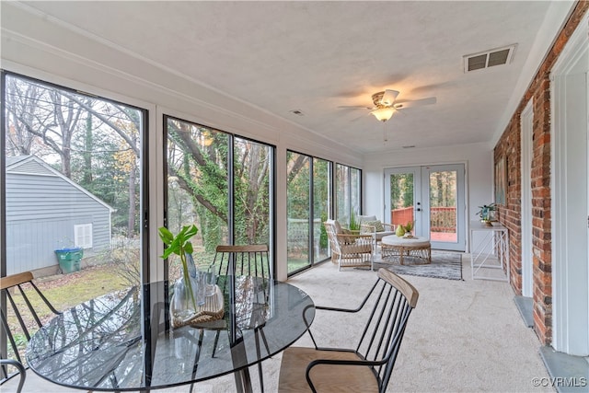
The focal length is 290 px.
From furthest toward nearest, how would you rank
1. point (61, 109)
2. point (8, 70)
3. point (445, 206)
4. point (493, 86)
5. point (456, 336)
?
point (445, 206), point (493, 86), point (456, 336), point (61, 109), point (8, 70)

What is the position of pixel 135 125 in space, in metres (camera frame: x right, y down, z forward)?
(-1.34, -0.60, 2.41)

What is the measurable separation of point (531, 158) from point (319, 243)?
346 centimetres

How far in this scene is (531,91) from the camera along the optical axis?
8.53ft

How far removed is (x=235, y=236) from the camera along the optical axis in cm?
340

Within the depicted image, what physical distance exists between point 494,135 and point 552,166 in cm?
391

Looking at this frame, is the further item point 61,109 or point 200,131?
point 200,131

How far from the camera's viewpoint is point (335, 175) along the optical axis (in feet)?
19.1

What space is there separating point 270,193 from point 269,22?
2.45 meters

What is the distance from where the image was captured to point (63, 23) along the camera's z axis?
186 centimetres

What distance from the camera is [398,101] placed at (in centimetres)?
326

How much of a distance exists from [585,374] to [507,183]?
9.96 ft

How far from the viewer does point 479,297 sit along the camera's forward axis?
337 centimetres

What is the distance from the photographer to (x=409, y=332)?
2.53 meters

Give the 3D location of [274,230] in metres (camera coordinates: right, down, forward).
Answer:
(-0.28, 0.48, 4.02)

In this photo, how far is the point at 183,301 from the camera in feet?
4.49

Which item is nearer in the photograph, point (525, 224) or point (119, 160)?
point (119, 160)

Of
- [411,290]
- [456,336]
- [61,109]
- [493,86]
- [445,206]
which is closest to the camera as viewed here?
[411,290]

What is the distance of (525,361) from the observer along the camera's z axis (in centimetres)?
204

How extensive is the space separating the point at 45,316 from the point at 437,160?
6971mm

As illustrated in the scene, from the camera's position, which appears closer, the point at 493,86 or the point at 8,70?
the point at 8,70

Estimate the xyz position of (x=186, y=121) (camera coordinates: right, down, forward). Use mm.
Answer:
(-1067, -735, 2816)

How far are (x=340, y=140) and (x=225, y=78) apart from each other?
332 cm
